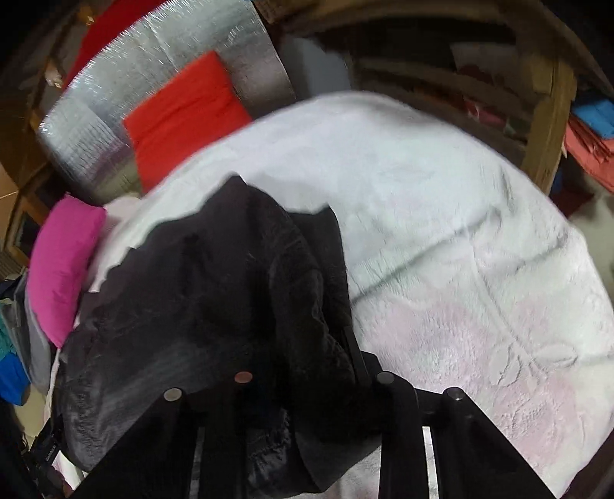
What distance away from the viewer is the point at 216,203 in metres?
0.225

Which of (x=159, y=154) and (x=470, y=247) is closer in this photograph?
(x=470, y=247)

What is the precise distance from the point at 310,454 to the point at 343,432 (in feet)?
0.063

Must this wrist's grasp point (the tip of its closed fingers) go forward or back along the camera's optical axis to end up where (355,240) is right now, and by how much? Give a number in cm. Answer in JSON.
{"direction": "forward", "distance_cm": 5.7}

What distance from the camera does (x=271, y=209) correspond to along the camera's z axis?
0.181 meters

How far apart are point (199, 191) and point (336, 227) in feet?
0.907

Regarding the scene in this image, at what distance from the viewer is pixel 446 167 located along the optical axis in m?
0.203

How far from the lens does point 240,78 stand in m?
0.567

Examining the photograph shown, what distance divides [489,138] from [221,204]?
58.5 cm

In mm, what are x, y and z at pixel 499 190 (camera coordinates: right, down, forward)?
(187, -79, 168)

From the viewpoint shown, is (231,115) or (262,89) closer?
(231,115)

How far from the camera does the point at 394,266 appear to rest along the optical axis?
163 mm

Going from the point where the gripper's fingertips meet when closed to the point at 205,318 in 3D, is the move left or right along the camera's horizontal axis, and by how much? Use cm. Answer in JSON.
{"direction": "left", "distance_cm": 7.1}

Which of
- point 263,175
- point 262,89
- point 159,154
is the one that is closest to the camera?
point 263,175

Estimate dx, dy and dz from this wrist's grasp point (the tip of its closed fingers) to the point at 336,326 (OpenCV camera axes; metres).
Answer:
(0.014, -0.004, 0.003)

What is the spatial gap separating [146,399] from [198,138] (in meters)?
0.619

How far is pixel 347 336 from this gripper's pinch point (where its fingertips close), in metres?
0.025

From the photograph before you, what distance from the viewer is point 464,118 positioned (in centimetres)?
42.0

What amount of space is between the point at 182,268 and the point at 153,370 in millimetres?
85

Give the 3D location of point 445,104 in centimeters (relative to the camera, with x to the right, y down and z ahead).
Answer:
(38.4, -47.1, 46.6)

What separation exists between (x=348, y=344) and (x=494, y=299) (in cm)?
11.1

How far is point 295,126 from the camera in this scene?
0.369 meters

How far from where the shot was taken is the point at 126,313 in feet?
0.525

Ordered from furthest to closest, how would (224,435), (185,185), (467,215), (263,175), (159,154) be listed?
1. (159,154)
2. (185,185)
3. (263,175)
4. (467,215)
5. (224,435)

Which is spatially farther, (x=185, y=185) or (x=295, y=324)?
(x=185, y=185)

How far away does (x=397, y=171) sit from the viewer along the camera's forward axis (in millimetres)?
218

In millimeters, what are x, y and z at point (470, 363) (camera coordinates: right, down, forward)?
(97, 57, 111)
